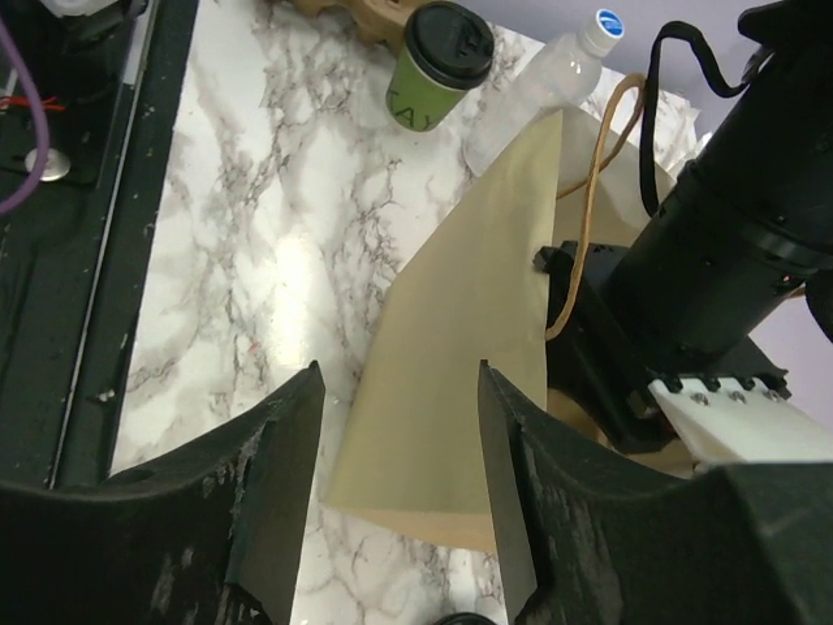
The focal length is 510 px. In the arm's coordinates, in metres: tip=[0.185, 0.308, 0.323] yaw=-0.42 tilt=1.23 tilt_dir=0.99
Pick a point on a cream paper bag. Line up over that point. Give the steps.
Cream paper bag: at (466, 302)
Spot straight below the gripper: (256, 451)
Error right in the picture ≈ 0.079 m
Error up in the picture ≈ 0.068 m
Picture right, in the arm's axes = (cos(yaw), sin(yaw)) = (cos(-0.42), sin(-0.42)) = (0.913, -0.408)
Picture up, in the arm's axes = (-sin(yaw), cos(yaw)) = (0.408, 0.913)
Move = error right × picture right + error up × picture up = 0.079 × (0.913, -0.408) + 0.068 × (0.408, 0.913) = (0.100, 0.030) m
Goal = tip + move = (0.185, 0.308) + (0.100, 0.030) = (0.285, 0.338) m
Distance to move = √(0.100² + 0.030²) = 0.104 m
Lined up before moving (within 0.02 m)? 0.104 ≥ 0.02, so no
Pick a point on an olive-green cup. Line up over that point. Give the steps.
Olive-green cup: at (444, 61)
Spot straight below the gripper: (256, 451)
Error right in the picture ≈ 0.118 m
Error up in the picture ≈ 0.334 m
Picture right, in the arm's axes = (cos(yaw), sin(yaw)) = (cos(-0.42), sin(-0.42)) = (0.913, -0.408)
Picture up, in the arm's axes = (-sin(yaw), cos(yaw)) = (0.408, 0.913)
Move = error right × picture right + error up × picture up = 0.118 × (0.913, -0.408) + 0.334 × (0.408, 0.913) = (0.244, 0.257) m
Goal = tip + move = (0.185, 0.308) + (0.244, 0.257) = (0.429, 0.565) m
Distance to move = √(0.244² + 0.257²) = 0.354 m
Lined up before moving (within 0.02 m)? 0.354 ≥ 0.02, so no
